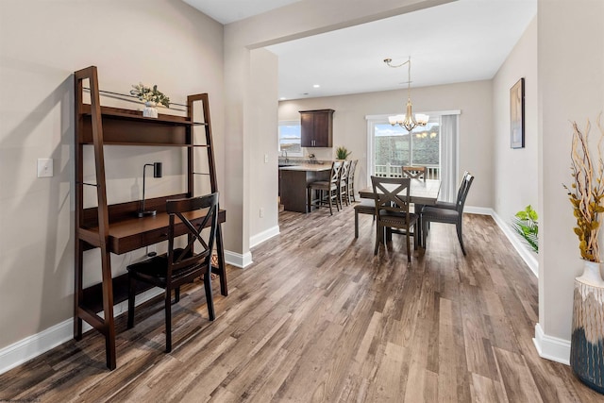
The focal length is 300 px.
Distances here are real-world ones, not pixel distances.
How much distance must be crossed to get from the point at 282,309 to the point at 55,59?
2.34 meters

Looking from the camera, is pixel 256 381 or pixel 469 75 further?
pixel 469 75

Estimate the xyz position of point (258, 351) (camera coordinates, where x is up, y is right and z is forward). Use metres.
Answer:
(-0.96, -0.28, 1.92)

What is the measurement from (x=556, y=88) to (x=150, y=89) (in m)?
2.80

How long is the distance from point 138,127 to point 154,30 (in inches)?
33.3

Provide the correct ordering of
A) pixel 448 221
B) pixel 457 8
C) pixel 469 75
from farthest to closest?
1. pixel 469 75
2. pixel 448 221
3. pixel 457 8

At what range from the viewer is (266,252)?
3.82 metres

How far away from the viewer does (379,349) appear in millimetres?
1934

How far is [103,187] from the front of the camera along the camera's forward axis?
5.83 feet

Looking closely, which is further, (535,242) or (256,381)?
(535,242)

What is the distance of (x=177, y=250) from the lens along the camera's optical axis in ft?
7.64

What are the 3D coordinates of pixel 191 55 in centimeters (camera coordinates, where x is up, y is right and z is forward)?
(141, -107, 288)

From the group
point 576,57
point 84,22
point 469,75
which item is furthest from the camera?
point 469,75

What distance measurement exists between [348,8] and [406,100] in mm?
4594

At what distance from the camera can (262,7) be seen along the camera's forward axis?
2.86 metres

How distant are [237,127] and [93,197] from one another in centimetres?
155

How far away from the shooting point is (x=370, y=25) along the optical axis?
3375 millimetres

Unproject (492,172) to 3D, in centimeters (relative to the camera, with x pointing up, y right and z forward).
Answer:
(58, 378, 595)

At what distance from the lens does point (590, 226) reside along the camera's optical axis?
156 centimetres

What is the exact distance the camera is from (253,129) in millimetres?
3949

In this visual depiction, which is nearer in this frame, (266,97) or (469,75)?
(266,97)

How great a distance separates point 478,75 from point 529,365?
17.4ft

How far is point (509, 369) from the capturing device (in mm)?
1734
